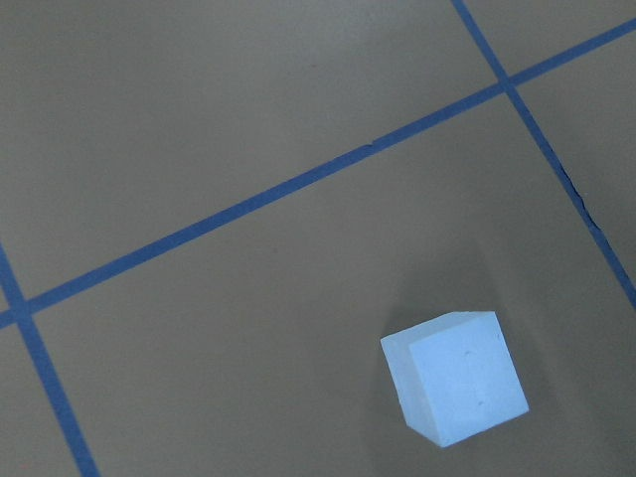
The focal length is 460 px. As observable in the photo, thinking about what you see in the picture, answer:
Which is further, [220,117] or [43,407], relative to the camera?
[220,117]

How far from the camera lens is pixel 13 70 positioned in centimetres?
32.7

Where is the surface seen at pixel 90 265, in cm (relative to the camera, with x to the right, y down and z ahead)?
(-15.4, 1.7, 31.3)

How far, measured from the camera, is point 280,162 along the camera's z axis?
13.55 inches

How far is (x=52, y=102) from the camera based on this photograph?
1.073ft

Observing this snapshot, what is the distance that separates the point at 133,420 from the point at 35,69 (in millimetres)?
256

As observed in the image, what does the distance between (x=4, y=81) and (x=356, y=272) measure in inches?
11.23

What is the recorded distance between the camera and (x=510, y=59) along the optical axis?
1.276ft

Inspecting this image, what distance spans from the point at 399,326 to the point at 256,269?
0.112 meters

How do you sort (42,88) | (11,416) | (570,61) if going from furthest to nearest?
1. (570,61)
2. (42,88)
3. (11,416)

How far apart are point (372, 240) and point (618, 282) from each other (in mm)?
204

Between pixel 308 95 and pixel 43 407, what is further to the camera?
pixel 308 95

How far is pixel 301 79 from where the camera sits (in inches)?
14.09

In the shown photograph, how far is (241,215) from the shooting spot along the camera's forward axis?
1.094 ft

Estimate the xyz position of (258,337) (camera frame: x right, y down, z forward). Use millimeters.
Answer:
(-41, 67, 321)

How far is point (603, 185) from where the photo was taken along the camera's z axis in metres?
0.381

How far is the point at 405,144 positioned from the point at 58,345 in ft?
0.937

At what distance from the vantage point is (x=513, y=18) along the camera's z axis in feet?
1.302

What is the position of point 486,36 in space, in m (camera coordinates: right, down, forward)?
(0.142, -0.173, 0.389)

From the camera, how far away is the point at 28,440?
0.950 ft

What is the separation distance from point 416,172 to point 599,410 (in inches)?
8.97

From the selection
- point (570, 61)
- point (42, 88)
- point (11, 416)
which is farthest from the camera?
point (570, 61)

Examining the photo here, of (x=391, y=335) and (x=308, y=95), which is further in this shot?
(x=308, y=95)
